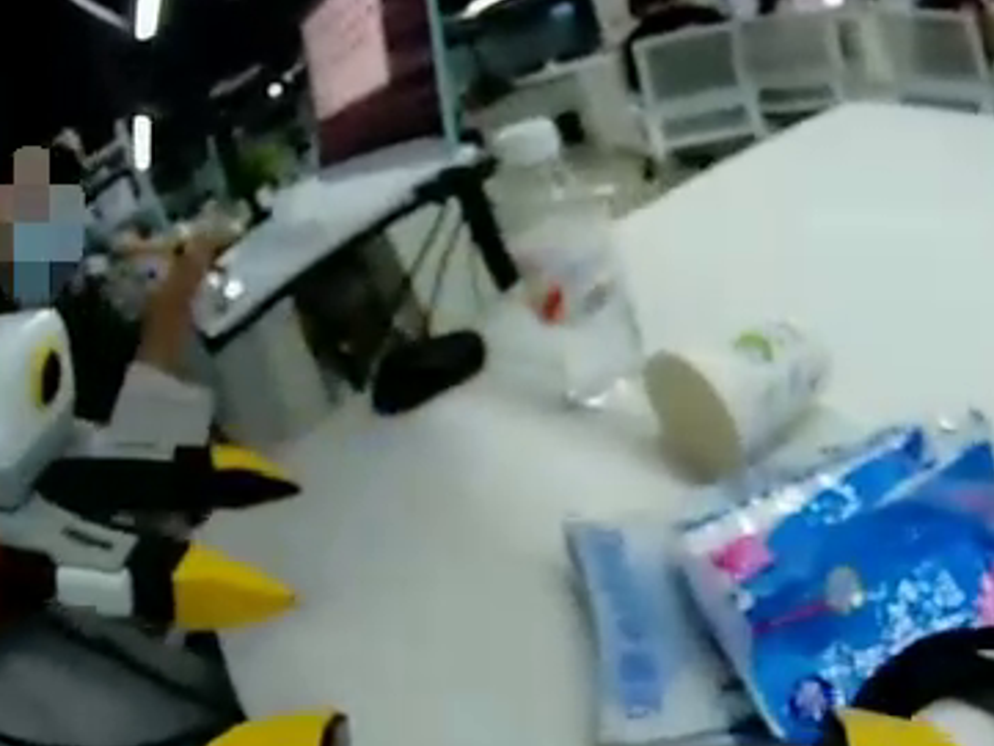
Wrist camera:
(1) Rotate the picture 90 degrees clockwise: which edge, bottom or top, is the cup now closer to?
Solution: Bottom
(2) In a NumPy image array indexed as img[row, col] with row 0 at the top, is the row index of the cup smaller than that of the bottle @ (557,218)?
Solution: No
(3) A vertical line starts at the photo's centre and slides sideways. To cross the cup before reaching a side edge, which way should it slide, right or left?
Solution: Right
